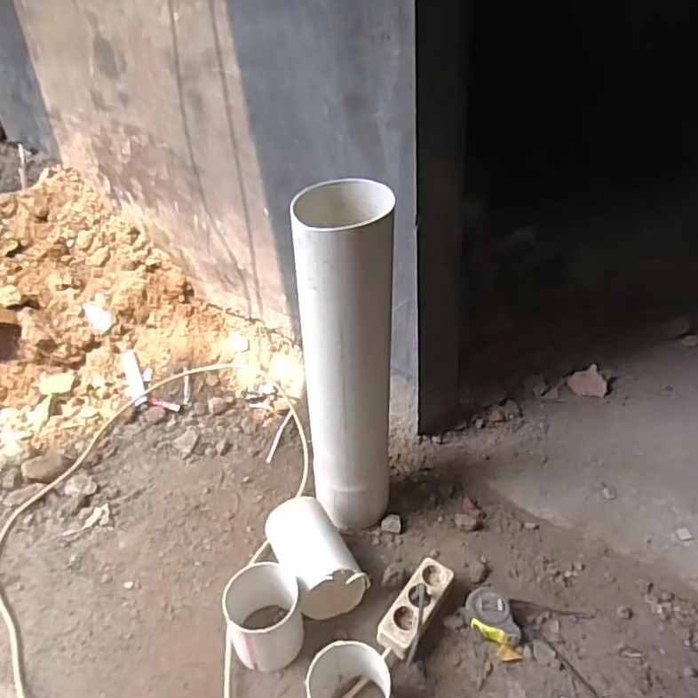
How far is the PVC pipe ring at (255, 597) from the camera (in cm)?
93.4
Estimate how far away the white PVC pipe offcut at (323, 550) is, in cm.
103.6
